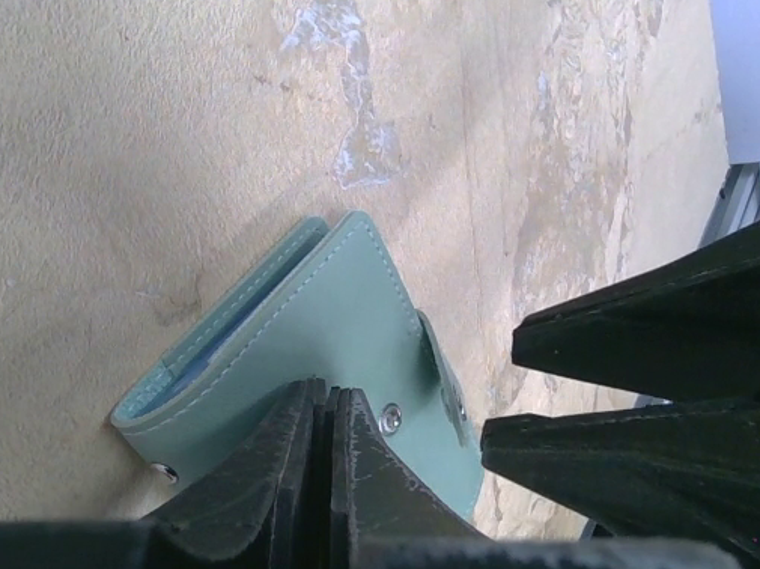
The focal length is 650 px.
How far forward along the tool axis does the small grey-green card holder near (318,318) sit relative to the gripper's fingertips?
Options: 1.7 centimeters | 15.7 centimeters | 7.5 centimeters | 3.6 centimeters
1.7 centimeters
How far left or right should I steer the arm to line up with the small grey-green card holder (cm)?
0.3 centimeters left
